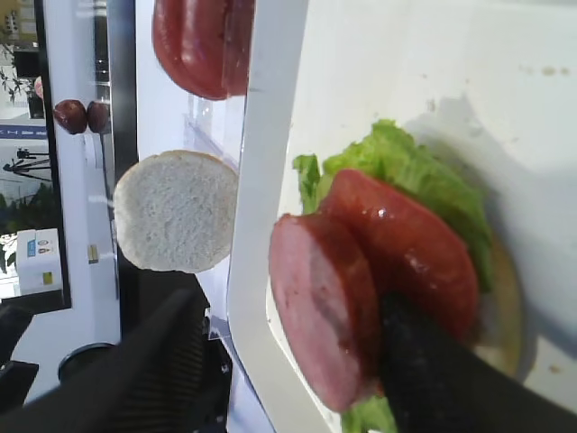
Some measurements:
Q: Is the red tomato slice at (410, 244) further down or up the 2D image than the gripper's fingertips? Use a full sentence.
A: In the 2D image, the red tomato slice at (410, 244) appears further up.
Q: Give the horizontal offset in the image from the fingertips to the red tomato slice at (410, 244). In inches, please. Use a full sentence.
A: Centering the tool tip on the red tomato slice at (410, 244) calls for a sideways translation of 1.3 in right.
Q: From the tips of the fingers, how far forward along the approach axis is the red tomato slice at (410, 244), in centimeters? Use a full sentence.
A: The approach-axis offset between the TCP and the red tomato slice at (410, 244) is 1.0 cm.
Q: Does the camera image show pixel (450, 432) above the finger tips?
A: No.
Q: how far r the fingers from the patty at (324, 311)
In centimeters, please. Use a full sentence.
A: The distance from the fingertips to the patty at (324, 311) is 1.0 cm.
